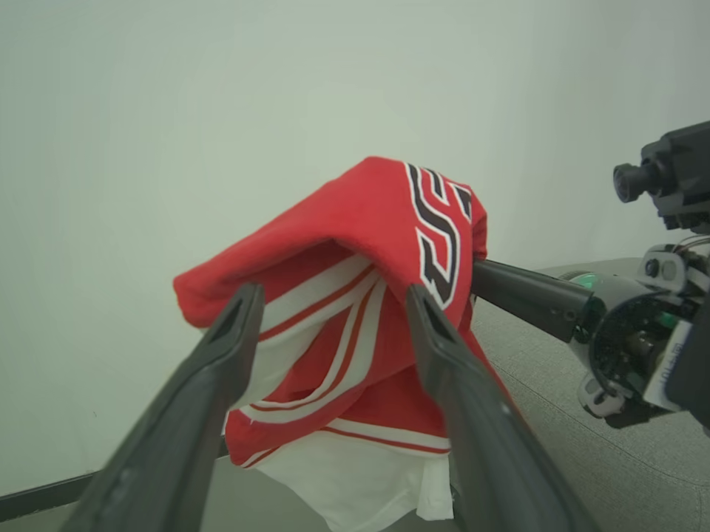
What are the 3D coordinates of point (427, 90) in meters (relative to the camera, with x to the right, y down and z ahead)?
(0.128, -0.310, 0.647)

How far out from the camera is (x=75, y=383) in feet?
1.643

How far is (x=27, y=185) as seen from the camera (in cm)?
40.5

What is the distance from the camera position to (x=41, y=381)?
474 millimetres

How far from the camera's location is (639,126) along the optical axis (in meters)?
1.024

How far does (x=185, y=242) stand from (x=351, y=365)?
1.516 feet

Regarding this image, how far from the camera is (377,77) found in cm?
59.1

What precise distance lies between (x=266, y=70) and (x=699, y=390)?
553 millimetres

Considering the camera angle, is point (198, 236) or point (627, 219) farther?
point (627, 219)

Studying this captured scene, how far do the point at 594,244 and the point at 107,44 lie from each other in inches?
51.17

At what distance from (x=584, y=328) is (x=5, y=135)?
58.4 centimetres

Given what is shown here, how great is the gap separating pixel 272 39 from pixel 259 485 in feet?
2.387

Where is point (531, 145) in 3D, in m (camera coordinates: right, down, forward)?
(0.388, -0.267, 0.817)

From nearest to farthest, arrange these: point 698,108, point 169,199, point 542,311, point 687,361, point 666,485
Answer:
1. point 687,361
2. point 542,311
3. point 666,485
4. point 169,199
5. point 698,108

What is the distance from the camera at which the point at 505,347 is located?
554 millimetres

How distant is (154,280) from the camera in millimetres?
519

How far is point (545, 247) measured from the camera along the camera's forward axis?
99.4 cm

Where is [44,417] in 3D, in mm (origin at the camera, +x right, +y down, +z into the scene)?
(-475, 233, 489)

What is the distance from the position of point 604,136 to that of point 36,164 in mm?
1182

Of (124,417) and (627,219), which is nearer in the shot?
(124,417)

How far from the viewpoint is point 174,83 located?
0.452 meters

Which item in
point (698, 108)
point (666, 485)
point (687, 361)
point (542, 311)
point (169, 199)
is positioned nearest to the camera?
point (687, 361)

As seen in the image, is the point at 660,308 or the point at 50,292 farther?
the point at 50,292
